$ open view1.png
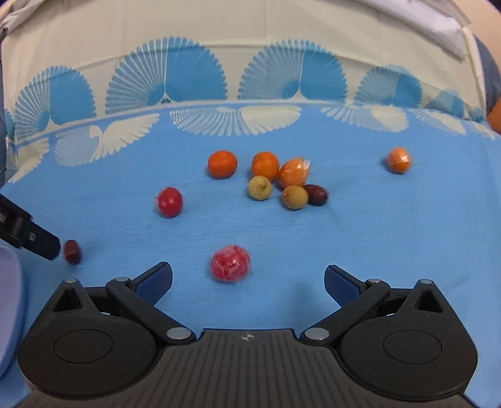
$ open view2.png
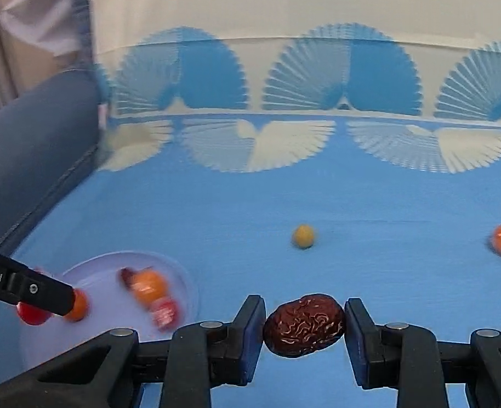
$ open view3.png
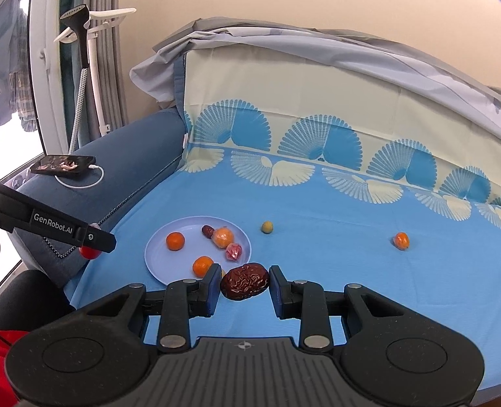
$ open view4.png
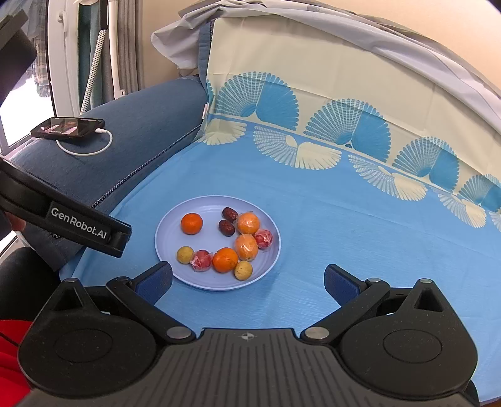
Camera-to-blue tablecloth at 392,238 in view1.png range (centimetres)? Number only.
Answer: 20.5
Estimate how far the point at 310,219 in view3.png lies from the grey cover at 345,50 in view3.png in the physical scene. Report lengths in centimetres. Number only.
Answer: 51.1
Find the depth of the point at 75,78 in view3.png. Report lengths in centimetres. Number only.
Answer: 69.0
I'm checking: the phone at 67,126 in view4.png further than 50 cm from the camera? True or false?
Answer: False.
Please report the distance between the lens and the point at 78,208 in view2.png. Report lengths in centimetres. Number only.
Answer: 60.8
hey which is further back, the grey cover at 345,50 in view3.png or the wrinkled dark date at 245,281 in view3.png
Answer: grey cover
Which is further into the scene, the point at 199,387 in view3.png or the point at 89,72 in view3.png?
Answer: point at 89,72 in view3.png
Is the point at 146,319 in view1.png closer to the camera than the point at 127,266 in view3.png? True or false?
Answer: True.
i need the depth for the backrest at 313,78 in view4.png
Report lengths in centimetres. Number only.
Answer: 57.8
